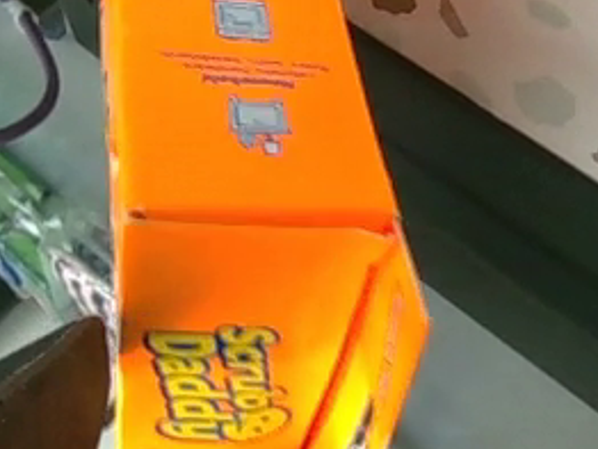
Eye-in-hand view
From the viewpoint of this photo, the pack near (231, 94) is 151 mm away.
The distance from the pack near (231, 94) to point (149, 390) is 57 mm.
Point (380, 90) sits 274 mm from the camera.
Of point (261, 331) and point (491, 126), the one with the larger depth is point (491, 126).
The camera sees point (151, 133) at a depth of 143 mm.
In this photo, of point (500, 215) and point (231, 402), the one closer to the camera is point (231, 402).
